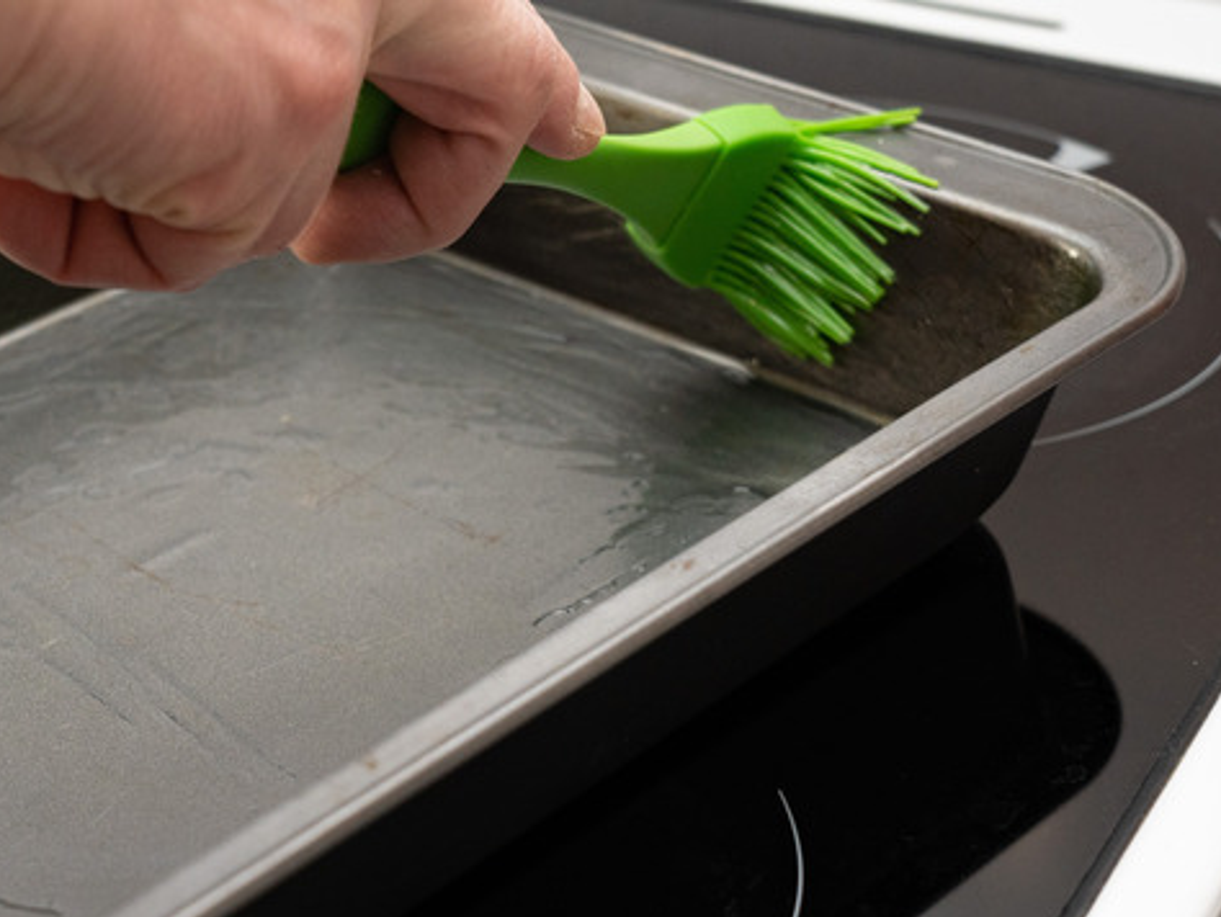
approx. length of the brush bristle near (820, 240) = 0.044 m
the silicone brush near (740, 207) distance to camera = 0.508 m
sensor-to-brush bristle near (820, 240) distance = 0.504 m
